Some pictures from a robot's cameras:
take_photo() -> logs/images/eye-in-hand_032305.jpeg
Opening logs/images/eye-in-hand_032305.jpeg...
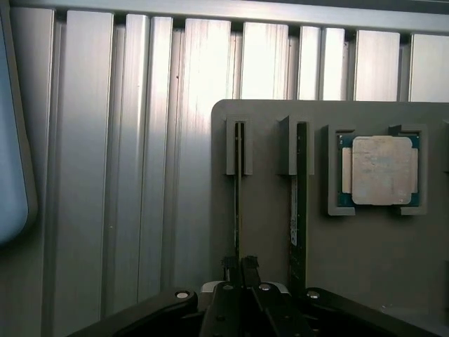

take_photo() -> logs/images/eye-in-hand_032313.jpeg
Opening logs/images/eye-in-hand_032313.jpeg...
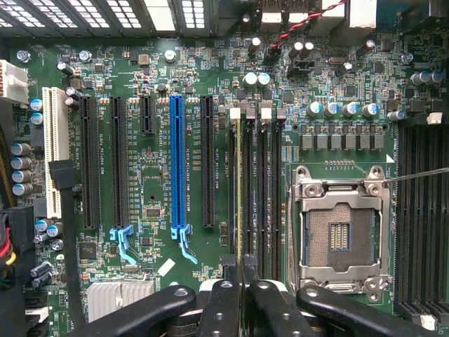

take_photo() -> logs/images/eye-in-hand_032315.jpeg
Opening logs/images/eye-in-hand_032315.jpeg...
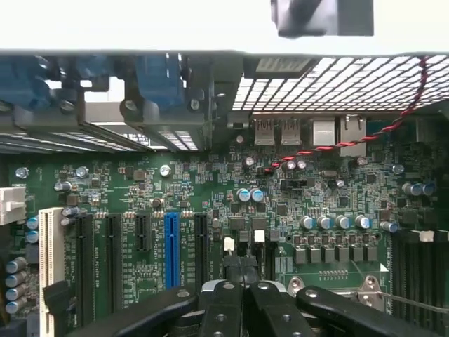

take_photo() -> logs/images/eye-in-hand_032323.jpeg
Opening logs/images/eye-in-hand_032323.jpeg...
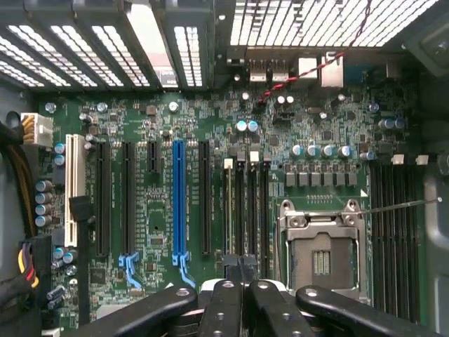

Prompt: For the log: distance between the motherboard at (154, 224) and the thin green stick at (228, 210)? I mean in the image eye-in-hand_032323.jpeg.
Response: around 6.1 cm

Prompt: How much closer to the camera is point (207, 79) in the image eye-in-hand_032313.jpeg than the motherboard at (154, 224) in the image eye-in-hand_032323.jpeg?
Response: 3.0 cm

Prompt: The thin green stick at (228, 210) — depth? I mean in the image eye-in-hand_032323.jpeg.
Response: around 22.5 cm

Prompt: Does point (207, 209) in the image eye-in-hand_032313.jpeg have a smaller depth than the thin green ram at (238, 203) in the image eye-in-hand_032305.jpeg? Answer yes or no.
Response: no

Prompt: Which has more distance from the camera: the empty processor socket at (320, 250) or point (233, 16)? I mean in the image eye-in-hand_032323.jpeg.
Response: the empty processor socket at (320, 250)

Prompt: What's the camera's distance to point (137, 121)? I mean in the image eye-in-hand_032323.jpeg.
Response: around 22.8 cm

